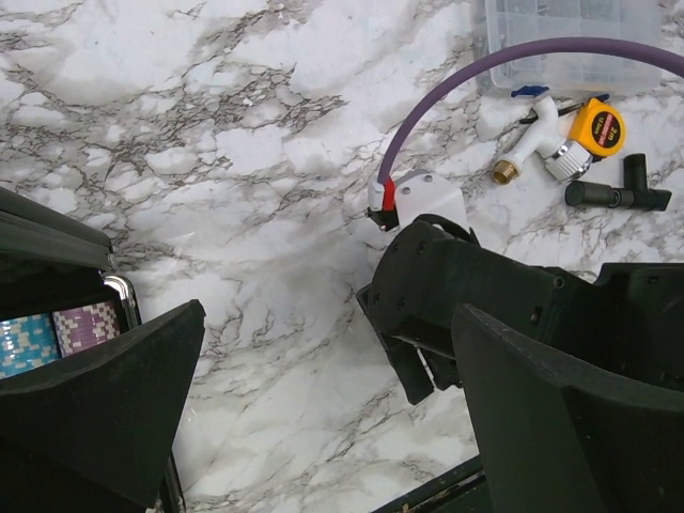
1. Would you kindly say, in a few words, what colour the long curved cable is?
Dark purple
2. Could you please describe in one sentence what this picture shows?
A black robotic gripper is seen over a white and grey marble-patterned surface, with a tape measure, some pipe fittings, a clear plastic box and an open case of poker chips around it.
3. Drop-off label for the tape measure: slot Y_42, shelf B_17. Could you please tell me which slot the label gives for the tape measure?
Slot Y_42
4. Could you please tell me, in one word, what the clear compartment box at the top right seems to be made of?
Plastic
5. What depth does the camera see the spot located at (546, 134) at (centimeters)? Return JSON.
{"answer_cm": 42.4}
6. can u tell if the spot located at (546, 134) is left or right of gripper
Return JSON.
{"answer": "right"}
